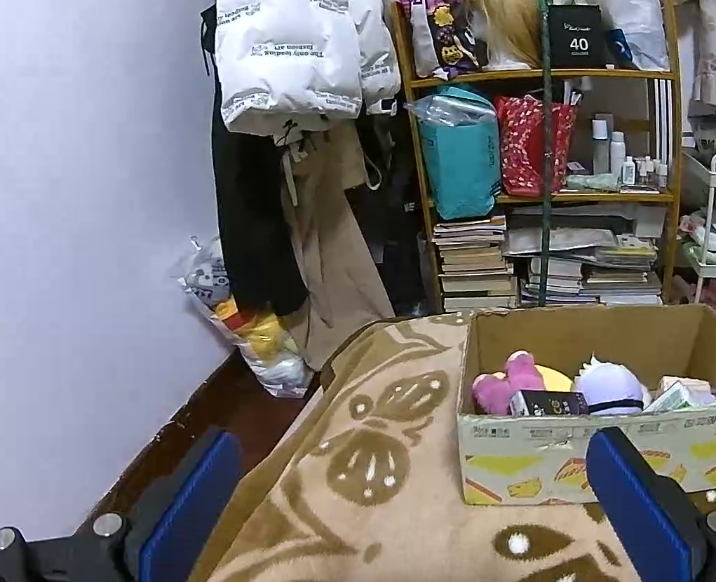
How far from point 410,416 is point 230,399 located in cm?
95.6

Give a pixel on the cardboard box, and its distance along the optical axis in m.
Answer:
(534, 446), 0.271 m

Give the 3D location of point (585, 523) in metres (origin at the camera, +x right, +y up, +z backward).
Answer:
(0.178, -0.188, -0.276)

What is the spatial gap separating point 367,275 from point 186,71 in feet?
2.63

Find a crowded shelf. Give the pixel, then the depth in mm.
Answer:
[539,188], 987 mm

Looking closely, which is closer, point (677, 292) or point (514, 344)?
point (514, 344)

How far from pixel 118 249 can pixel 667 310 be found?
1.08 m

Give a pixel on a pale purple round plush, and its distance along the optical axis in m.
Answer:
(609, 392), 0.299 m

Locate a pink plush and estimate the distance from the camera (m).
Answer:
(501, 388), 0.339 m

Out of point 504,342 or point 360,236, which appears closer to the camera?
point 504,342

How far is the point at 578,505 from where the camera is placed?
292mm

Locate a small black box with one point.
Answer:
(550, 405)

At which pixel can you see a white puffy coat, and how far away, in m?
(294, 41), 0.690 m

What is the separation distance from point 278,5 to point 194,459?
2.687 feet

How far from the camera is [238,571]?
32.5 centimetres

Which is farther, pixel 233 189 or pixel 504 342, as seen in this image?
pixel 233 189

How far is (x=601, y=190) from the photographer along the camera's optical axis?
0.96m

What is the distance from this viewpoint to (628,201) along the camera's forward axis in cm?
97.9

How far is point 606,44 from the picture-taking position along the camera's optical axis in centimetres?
79.3

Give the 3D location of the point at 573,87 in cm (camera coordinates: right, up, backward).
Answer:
(50.9, 50.8, -87.7)

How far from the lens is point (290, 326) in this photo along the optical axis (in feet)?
3.77

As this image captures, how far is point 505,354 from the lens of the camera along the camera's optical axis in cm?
39.9

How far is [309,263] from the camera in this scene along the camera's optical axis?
1.12 m
